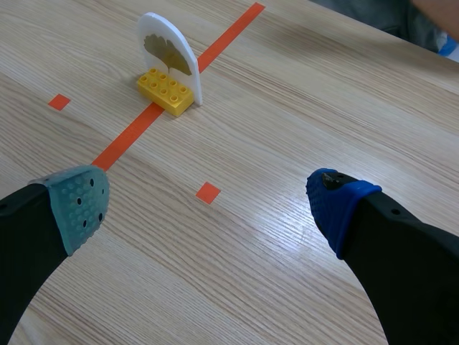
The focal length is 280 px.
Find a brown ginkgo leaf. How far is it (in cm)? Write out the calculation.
Pixel: (170, 54)
Edge pixels: (148, 35), (188, 75)
Apparent size = √((188 - 148)² + (75 - 35)²) = 57 px
Physical size ≈ 5.8 cm
Depth = focal length · physical size / apparent size = 280 · 5.8 / 57 = 28.5 cm
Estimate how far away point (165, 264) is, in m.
0.266
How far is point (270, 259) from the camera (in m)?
0.276
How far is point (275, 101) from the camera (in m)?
0.370
